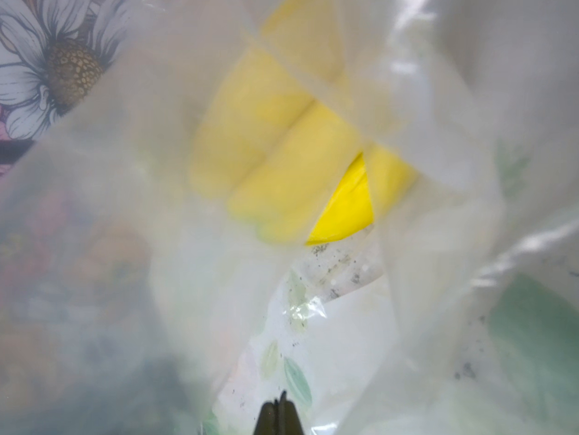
From where the picture was taken, point <451, 362> is about 6 inches away.
Depth-wise, of point <28, 150> and point <222, 409>, the nearer is point <222, 409>.
From where the picture was taken, point <359, 417> is about 7 inches away.
Point <537, 371> appears at a camera distance of 5 inches.
The camera is separated from point <364, 381> by 7 inches.
